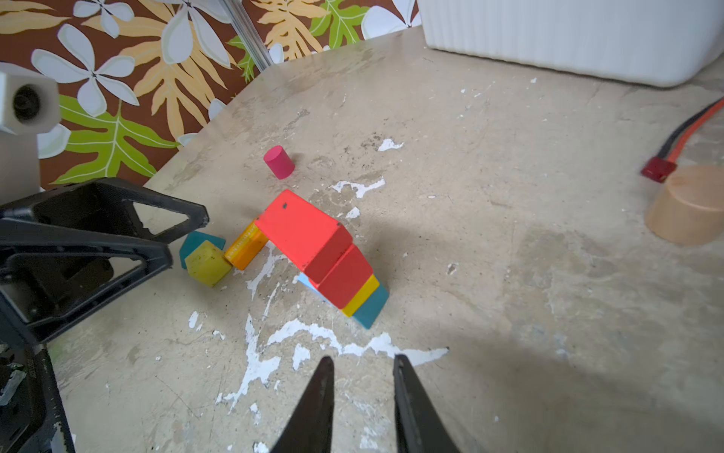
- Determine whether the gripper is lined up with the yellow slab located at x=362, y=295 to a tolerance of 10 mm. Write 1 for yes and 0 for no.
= 0
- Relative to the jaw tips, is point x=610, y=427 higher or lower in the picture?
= lower
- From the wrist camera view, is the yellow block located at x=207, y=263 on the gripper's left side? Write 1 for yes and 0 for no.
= 1
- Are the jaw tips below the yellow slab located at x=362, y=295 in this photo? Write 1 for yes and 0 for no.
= 1
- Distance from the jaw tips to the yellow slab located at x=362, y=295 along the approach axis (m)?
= 0.066
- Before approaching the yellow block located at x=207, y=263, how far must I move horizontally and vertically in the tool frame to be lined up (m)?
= left: 0.156, then down: 0.065
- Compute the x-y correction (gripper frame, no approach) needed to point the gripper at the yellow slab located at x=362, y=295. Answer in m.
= right: 0.002, then down: 0.025
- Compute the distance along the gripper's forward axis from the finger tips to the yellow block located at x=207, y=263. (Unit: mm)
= 158
